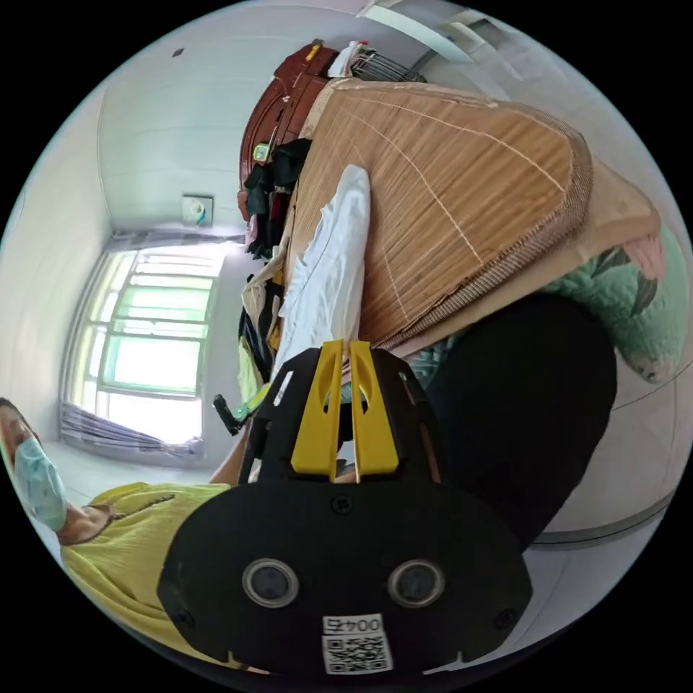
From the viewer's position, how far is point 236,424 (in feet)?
1.58

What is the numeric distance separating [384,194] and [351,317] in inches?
7.03

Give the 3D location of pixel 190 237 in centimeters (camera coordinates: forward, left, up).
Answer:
(191.0, 207.3, 150.1)

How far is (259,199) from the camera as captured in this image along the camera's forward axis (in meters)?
1.25

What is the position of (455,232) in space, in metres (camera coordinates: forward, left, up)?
(0.102, -0.067, 0.074)

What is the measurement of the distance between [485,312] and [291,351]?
436 millimetres

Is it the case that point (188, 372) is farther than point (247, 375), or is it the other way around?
point (188, 372)

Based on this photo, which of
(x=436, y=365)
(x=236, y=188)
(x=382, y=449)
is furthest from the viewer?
(x=236, y=188)

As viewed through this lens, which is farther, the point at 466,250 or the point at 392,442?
the point at 466,250

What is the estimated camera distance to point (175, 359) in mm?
1653

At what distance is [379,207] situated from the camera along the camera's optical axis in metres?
0.21

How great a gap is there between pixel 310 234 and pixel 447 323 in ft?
1.80

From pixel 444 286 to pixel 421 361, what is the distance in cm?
6.3

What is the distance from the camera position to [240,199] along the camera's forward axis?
168.2 cm

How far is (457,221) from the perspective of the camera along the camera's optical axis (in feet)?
0.33

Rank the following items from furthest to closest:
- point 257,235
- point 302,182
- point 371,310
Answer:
1. point 257,235
2. point 302,182
3. point 371,310

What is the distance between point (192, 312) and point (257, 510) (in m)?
2.59

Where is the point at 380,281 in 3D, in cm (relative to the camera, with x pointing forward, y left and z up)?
(17.1, -2.8, 6.3)

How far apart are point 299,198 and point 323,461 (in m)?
1.16

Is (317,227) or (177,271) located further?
(177,271)

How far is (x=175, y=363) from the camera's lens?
164.6 cm

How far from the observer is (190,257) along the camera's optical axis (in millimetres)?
2011

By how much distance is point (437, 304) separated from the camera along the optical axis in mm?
120
